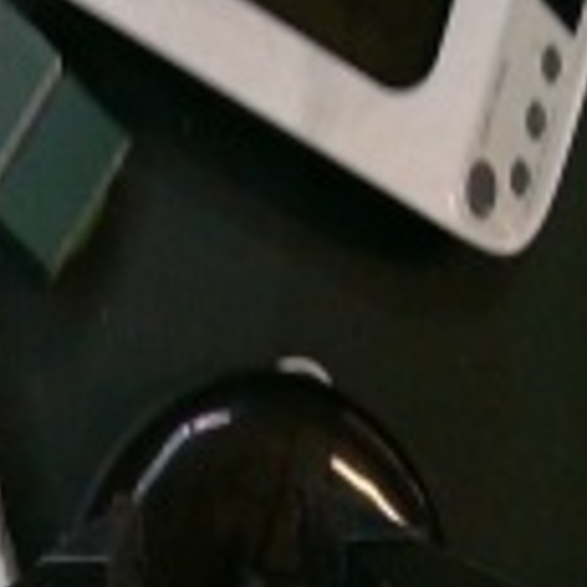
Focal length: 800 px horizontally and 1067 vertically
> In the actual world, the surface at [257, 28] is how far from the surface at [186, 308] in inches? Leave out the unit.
3.0
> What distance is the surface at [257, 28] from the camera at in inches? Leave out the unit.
10.6
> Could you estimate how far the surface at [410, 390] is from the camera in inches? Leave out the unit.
12.2
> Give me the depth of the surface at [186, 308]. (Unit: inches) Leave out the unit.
11.2
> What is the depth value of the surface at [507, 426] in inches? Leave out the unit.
12.7
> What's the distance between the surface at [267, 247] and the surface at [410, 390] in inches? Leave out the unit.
2.7
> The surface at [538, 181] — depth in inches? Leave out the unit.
11.9
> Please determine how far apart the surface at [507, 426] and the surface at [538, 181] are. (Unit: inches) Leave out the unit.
2.8
